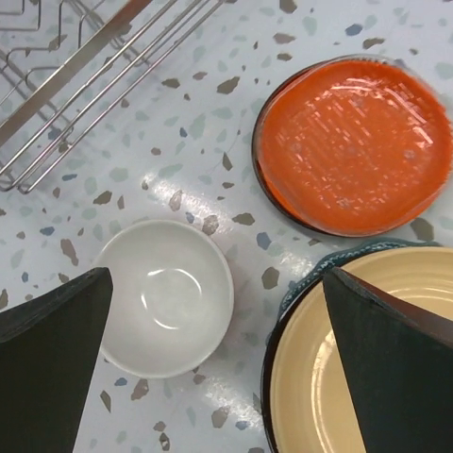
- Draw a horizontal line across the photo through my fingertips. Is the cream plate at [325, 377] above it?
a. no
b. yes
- a
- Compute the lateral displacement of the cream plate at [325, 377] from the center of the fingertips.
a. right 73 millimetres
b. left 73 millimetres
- a
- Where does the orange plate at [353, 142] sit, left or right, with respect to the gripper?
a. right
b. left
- a
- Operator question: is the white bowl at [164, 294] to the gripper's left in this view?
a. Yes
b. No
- a
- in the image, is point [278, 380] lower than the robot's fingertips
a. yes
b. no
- a
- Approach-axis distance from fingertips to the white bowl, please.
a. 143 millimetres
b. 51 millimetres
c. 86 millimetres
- c
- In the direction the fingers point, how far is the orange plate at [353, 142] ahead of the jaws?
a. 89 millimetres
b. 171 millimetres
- b
